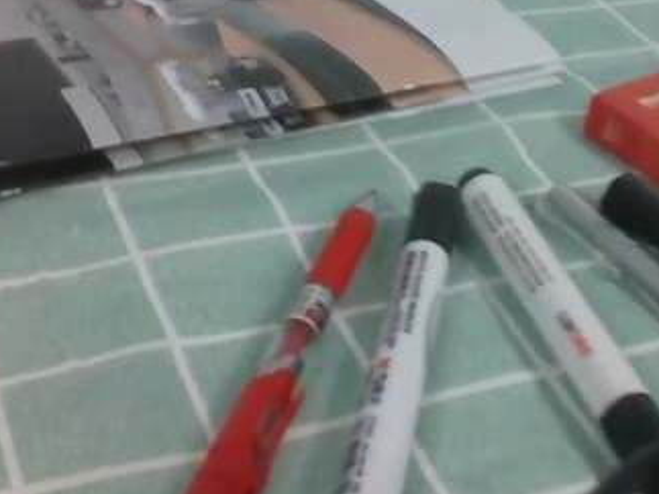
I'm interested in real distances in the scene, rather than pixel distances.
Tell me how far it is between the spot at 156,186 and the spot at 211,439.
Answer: Approx. 112mm
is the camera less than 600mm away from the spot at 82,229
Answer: Yes
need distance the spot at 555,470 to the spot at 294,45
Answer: Approx. 215mm
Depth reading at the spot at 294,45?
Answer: Approx. 470mm
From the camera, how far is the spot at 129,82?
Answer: Approx. 434mm
